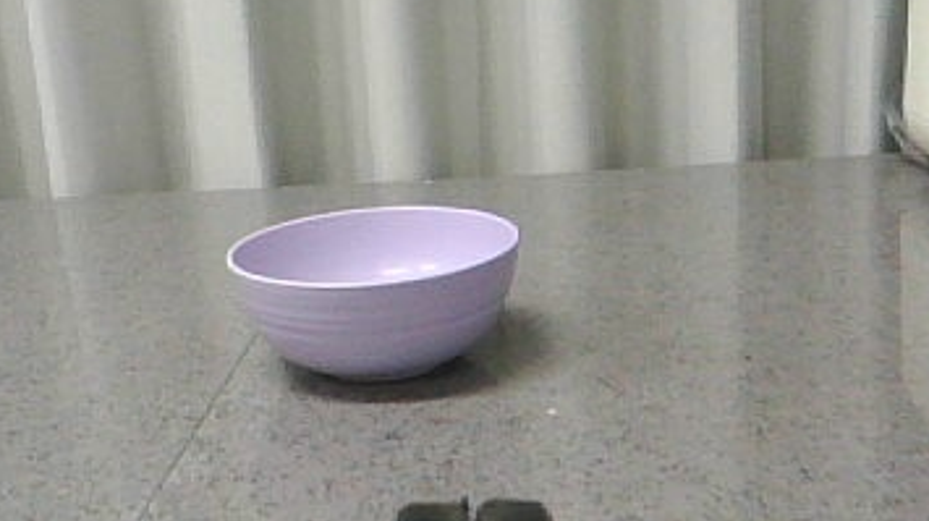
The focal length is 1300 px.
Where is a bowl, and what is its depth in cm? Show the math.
Location: (362, 294)
Opposite edges: (242, 291), (506, 291)
Span in pixels = 506 - 242 = 264 px
Real span ≈ 11.2 cm
Distance from the camera = focal length * real span / span in pixels = 1300 * 11.2 / 264 = 55.2 cm
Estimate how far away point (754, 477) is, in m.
0.463
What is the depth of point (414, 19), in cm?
96.7
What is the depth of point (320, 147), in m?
1.019
